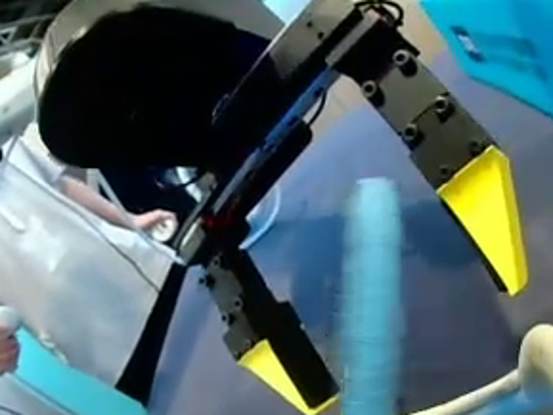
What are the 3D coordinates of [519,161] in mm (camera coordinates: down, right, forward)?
(-53, 212, 316)

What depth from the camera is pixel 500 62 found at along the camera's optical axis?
14.85 inches

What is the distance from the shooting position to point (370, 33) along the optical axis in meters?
0.115

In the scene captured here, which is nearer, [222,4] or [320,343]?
[222,4]

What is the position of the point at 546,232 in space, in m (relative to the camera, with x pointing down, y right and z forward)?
(0.008, 0.186, 0.237)

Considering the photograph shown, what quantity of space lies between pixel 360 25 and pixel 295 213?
1.631ft

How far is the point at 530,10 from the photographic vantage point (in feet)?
0.776

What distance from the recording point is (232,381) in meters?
0.401

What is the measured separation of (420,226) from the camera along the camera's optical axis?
35.5 cm

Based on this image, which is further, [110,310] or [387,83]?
[110,310]

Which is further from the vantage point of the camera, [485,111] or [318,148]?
[318,148]

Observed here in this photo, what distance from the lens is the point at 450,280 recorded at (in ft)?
0.906

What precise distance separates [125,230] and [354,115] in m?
0.550

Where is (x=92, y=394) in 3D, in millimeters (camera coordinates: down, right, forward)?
(1075, -1217, 2169)

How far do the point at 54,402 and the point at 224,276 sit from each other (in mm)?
2501

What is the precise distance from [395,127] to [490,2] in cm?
29.0

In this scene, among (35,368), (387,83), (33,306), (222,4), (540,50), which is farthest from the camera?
(35,368)

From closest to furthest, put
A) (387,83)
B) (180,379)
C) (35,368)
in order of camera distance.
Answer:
(387,83) < (180,379) < (35,368)

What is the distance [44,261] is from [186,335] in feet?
1.367

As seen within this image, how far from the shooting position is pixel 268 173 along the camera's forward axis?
0.569 feet

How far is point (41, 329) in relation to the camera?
0.762m

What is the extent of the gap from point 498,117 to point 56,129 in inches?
16.80

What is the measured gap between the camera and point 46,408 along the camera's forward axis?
1.933 meters
